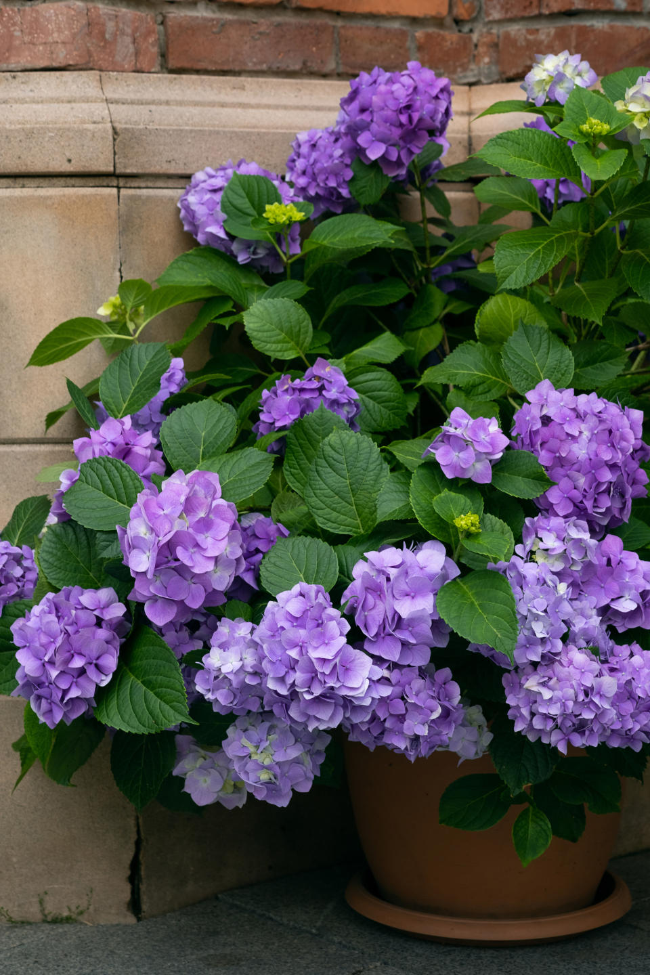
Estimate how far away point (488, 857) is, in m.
2.44
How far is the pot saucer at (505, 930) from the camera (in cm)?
243.9
